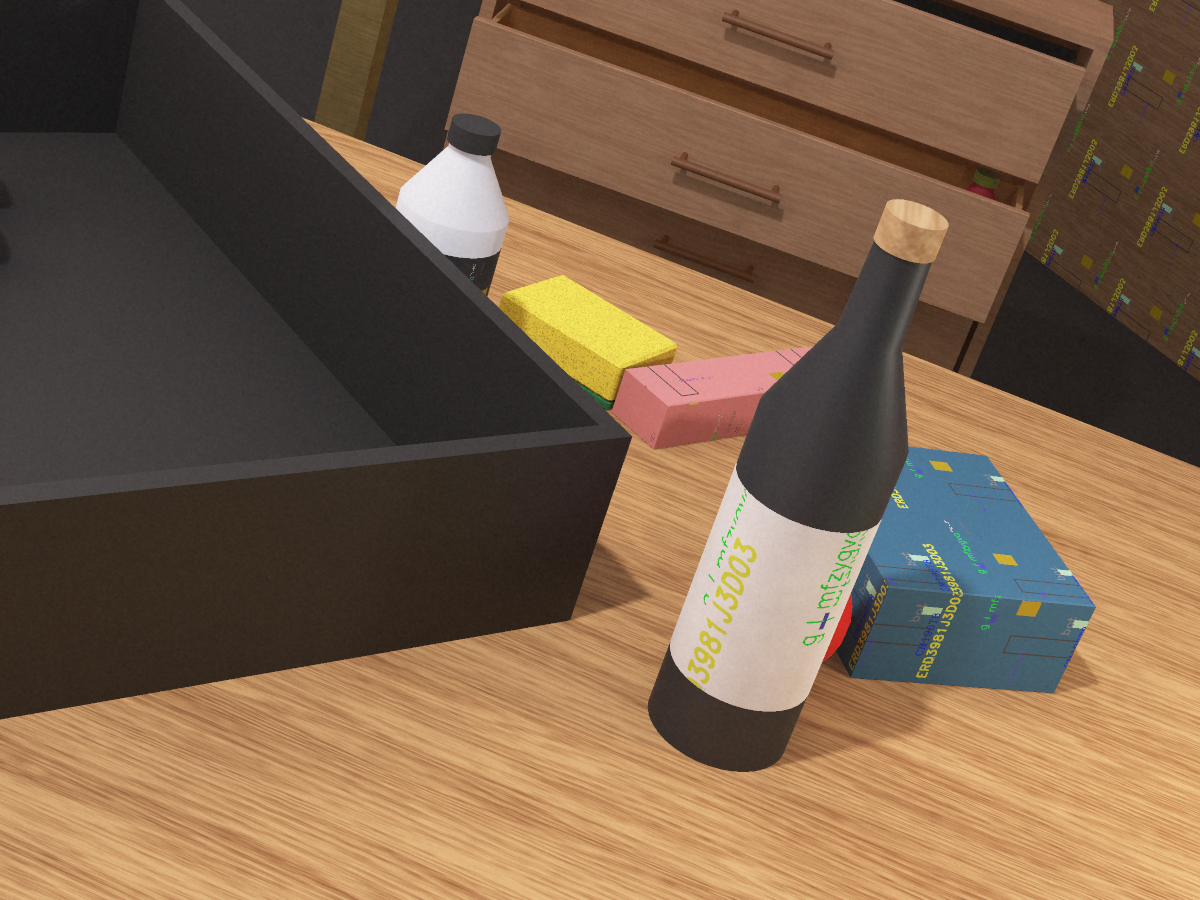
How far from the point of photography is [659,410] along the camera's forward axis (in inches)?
51.79

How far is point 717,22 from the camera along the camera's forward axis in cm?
242.5

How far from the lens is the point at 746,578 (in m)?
1.007

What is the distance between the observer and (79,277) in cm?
129.8

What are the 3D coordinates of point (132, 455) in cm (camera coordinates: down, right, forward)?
(0.3, -25.8, 114.4)

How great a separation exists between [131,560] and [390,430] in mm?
327

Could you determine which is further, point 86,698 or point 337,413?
point 337,413

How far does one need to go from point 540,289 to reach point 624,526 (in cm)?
23.1

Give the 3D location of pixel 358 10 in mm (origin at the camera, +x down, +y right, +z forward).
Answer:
(-617, -339, 2916)

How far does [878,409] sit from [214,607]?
1.064ft

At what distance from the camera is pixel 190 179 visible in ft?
4.625

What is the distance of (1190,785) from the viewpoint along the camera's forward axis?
1168mm

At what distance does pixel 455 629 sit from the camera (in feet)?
3.550

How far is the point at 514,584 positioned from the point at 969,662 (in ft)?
0.901

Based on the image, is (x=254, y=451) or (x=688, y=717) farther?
(x=254, y=451)

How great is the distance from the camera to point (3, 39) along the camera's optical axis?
1405 millimetres

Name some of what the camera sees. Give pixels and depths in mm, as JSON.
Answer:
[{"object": "box", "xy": [962, 585], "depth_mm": 1155}]
